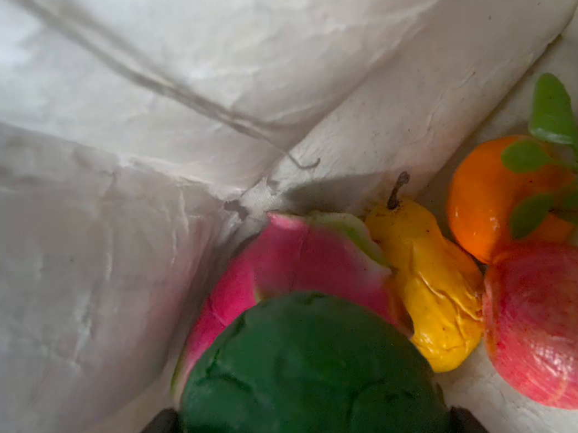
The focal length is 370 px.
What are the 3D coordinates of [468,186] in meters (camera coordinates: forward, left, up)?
(0.178, -0.089, 0.014)

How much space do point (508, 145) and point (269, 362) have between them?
0.157m

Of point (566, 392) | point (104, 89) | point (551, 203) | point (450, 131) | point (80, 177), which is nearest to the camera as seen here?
point (104, 89)

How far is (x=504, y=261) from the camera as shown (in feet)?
0.509

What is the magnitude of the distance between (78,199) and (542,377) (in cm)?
16.1

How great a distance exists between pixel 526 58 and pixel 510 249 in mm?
89

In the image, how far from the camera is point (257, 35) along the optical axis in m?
0.067

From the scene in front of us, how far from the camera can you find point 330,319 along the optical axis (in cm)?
8.6

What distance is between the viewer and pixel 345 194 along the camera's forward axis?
17.8cm

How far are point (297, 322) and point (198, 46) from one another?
56mm

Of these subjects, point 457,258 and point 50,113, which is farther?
point 457,258

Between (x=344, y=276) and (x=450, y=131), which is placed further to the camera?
(x=450, y=131)

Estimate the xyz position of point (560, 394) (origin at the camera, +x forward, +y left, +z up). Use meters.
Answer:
(0.128, -0.099, -0.060)

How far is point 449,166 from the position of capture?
0.665ft

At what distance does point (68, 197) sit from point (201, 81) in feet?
0.161

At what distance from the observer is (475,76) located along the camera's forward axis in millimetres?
169

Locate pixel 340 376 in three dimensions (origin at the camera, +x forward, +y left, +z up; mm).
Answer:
(77, -11, -31)

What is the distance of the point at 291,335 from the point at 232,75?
0.052 meters

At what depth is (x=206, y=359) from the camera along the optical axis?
86 millimetres

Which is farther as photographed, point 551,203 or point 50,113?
point 551,203

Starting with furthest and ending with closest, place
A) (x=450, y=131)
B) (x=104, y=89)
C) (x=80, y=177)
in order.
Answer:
(x=450, y=131) > (x=80, y=177) > (x=104, y=89)

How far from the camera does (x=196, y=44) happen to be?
65mm

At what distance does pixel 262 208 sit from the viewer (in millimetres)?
164
